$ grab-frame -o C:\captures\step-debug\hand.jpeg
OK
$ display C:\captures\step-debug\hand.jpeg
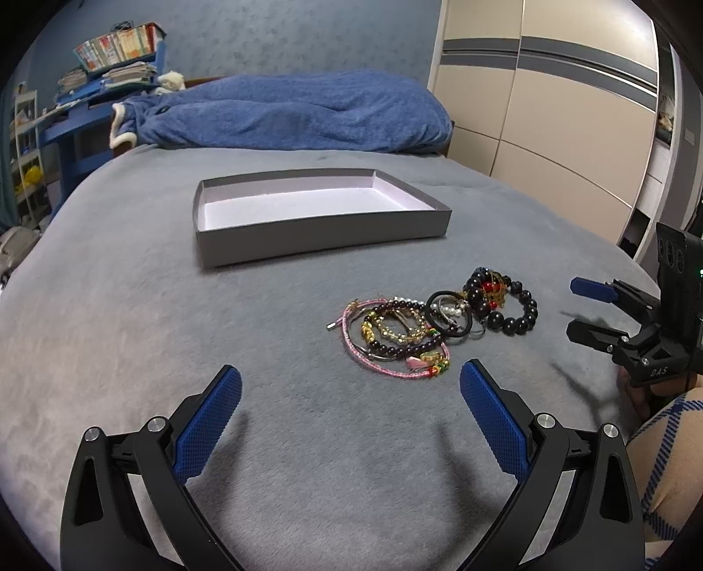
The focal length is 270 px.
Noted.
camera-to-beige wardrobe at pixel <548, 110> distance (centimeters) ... 88
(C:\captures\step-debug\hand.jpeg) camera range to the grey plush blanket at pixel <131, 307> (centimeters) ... 16
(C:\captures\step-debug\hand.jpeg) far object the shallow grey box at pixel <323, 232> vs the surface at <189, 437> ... shallow grey box at pixel <323, 232>
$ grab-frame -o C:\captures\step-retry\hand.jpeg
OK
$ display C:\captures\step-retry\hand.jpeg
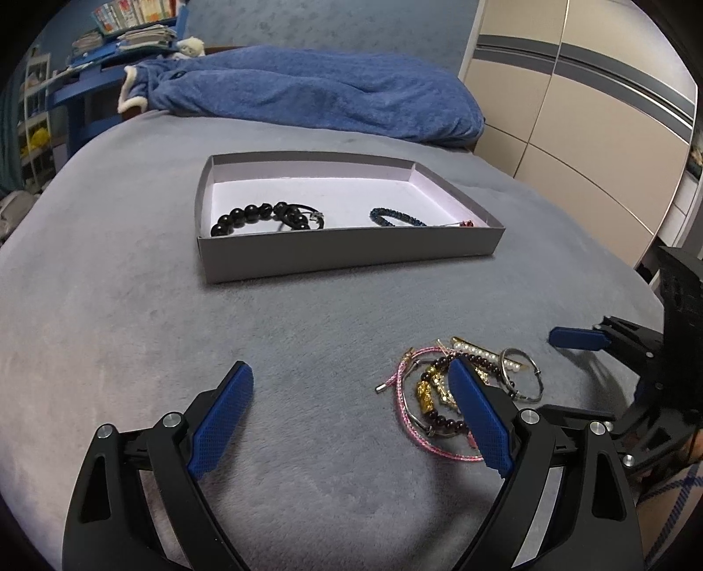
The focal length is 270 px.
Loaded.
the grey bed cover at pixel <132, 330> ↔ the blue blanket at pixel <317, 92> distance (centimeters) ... 93
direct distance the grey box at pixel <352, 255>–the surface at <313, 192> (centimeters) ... 14
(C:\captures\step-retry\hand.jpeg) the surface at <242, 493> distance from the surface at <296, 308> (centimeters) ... 11
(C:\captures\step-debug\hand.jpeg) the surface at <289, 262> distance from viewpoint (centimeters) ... 24
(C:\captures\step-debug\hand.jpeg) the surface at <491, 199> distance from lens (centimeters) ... 59
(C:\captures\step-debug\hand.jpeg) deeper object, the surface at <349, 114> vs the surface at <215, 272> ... surface at <349, 114>
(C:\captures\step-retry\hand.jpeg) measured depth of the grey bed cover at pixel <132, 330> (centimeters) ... 12
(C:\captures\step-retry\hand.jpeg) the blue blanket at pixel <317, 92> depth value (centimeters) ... 73
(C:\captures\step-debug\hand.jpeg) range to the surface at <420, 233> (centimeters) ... 31
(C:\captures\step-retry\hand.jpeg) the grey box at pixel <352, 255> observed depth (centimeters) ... 19
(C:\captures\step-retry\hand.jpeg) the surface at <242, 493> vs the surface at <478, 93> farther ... surface at <478, 93>
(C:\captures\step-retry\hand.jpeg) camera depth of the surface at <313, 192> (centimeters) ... 29
